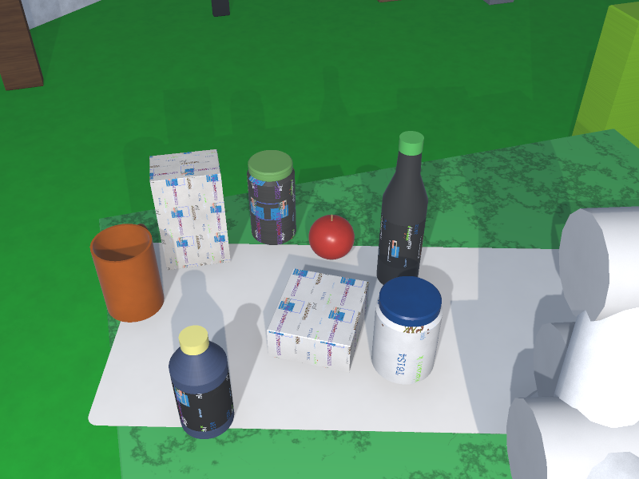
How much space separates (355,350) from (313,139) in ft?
6.32

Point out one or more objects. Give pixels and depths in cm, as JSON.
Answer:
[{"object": "box", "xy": [319, 319], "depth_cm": 82.9}, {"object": "mug", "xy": [130, 277], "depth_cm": 84.2}, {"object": "jar", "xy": [271, 197], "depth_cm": 94.9}, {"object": "bottle", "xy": [201, 385], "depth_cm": 69.3}]

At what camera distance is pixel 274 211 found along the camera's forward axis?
96.5 centimetres

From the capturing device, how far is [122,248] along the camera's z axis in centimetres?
90.2

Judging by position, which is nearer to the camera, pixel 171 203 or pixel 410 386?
pixel 410 386

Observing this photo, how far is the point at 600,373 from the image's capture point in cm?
55.0

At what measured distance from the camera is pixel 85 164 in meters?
2.55

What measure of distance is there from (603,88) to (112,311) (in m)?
1.40

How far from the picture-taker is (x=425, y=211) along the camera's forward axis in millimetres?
868

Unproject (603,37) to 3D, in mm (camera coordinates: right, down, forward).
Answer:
(718, -512, 1683)

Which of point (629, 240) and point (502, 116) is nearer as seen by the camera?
point (629, 240)

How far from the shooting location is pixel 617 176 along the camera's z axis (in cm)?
115.7

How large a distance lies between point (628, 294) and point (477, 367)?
0.32 meters

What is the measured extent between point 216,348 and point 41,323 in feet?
4.59

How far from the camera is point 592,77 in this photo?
1752 millimetres

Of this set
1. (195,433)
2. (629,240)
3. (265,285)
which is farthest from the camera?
(265,285)

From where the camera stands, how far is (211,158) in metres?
0.91

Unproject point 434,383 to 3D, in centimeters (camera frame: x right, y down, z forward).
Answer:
(14.0, 17.7, 81.5)
